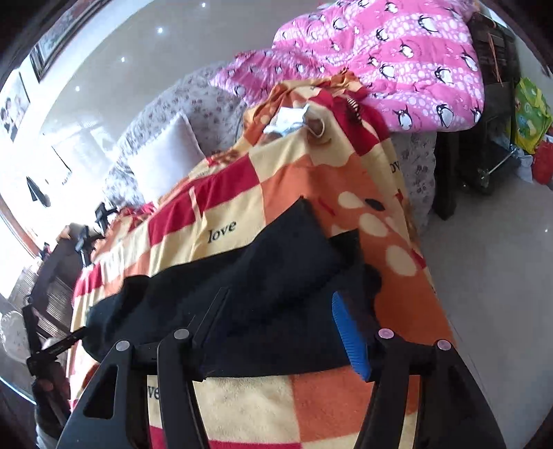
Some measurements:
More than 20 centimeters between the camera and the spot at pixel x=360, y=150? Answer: yes
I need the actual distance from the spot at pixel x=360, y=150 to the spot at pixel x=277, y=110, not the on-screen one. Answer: roughly 39.2 centimeters
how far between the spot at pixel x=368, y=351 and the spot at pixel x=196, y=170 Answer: roughly 75.8 centimeters
